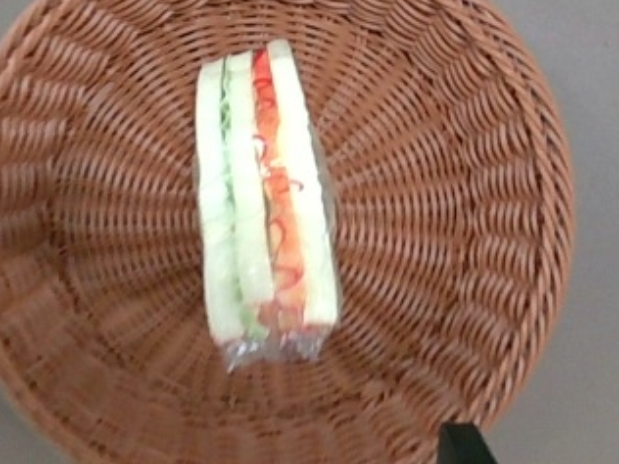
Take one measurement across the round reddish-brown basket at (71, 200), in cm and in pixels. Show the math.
True size ≈ 28.8 cm
Opposite edges: (21, 408), (501, 13)
Size in pixels = sqrt((501 - 21)^2 + (408 - 13)^2) = 622 px
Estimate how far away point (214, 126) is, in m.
0.339
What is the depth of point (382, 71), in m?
0.385
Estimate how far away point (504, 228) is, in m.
0.377
